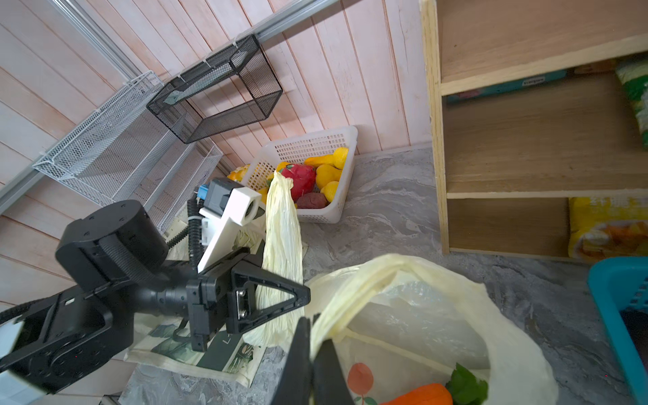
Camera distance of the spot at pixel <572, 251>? about 12.5 in
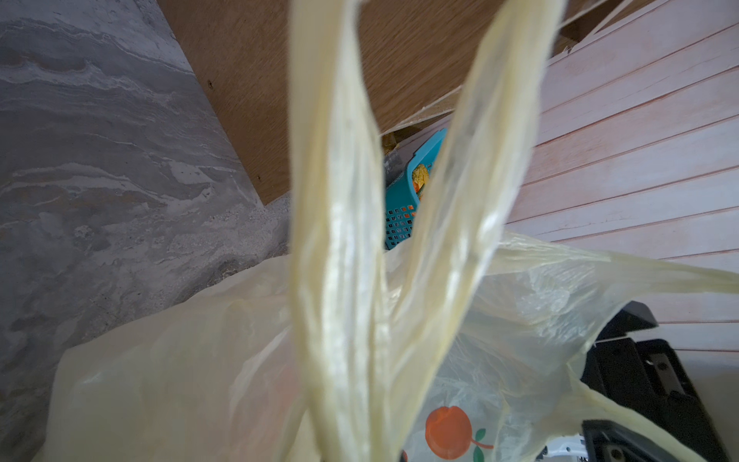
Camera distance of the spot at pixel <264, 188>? about 11.3 in
